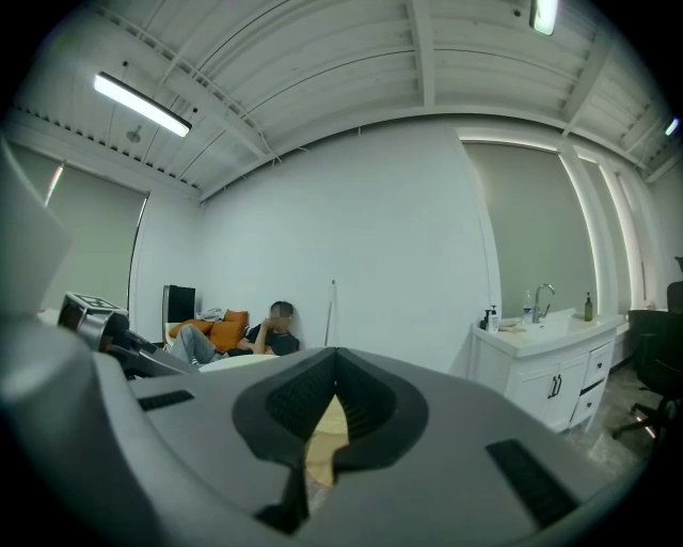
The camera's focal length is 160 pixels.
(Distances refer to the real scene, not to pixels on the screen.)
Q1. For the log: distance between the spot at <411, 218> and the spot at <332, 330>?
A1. ~101.8 cm

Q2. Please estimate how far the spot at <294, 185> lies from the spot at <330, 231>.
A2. ~73.7 cm

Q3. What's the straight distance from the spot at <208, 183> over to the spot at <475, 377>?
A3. ~404.5 cm

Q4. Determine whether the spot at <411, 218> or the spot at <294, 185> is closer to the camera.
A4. the spot at <411, 218>

